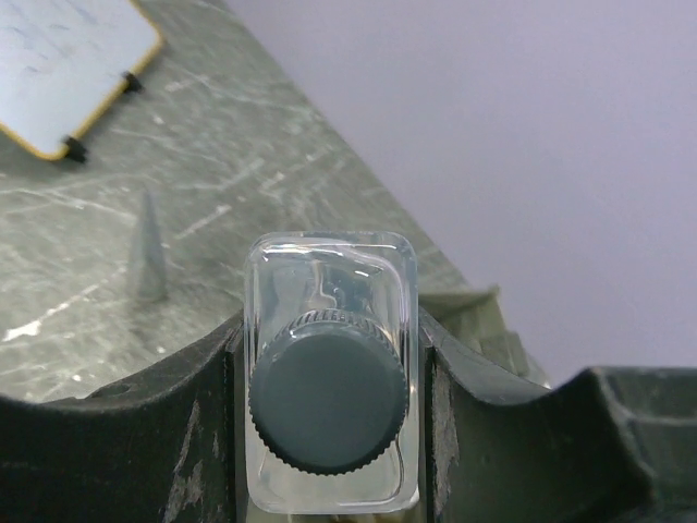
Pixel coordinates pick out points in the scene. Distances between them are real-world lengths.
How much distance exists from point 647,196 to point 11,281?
78.4 cm

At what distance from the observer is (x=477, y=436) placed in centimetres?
6.9

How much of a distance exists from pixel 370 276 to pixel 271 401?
4.4 cm

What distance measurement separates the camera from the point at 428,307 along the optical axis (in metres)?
0.45

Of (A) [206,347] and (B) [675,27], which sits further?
(B) [675,27]

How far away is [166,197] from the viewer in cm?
63.2

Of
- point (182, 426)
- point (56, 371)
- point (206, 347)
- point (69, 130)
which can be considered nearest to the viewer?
point (182, 426)

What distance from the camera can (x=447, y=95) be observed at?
63.5 cm

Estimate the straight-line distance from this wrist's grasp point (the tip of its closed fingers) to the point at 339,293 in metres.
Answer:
0.03

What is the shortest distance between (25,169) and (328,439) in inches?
26.07

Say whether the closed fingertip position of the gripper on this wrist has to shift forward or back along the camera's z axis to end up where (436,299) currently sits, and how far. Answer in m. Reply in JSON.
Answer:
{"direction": "forward", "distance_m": 0.271}

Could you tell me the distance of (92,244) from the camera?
1.854 feet

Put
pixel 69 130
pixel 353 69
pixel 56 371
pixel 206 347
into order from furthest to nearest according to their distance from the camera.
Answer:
pixel 353 69 > pixel 69 130 > pixel 56 371 > pixel 206 347

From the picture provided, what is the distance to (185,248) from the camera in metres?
0.61

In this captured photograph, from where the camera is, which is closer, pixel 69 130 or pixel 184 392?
pixel 184 392

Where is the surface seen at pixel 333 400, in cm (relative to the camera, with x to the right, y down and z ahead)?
(-0.5, 3.2, 9.5)

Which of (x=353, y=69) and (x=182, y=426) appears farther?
(x=353, y=69)

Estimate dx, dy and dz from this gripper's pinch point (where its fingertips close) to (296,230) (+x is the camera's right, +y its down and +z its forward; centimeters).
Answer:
(-9.5, -6.2, 55.2)

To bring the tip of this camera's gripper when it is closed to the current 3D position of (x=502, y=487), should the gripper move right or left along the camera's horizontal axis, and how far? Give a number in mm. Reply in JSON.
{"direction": "right", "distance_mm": 25}

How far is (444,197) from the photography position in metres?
0.74

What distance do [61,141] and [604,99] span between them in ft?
2.27

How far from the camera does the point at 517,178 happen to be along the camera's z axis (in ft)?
2.07

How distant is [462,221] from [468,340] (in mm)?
344

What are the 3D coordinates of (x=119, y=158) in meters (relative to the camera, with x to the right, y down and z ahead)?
(-0.350, -0.147, 0.626)

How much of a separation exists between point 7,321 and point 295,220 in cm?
39.9

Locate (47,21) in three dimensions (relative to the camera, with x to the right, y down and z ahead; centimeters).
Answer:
(-41.3, -31.6, 56.6)

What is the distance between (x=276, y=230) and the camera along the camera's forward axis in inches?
27.02
